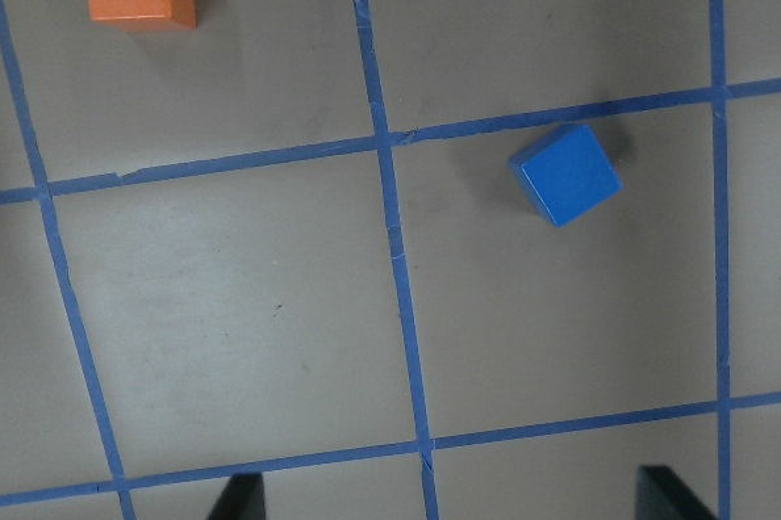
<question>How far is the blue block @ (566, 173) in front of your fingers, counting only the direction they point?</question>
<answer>~0.240 m.</answer>
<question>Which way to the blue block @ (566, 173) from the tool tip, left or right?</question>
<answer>Right.</answer>
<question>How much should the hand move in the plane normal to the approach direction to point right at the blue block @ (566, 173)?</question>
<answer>0.092 m to the right; 0.088 m up.</answer>
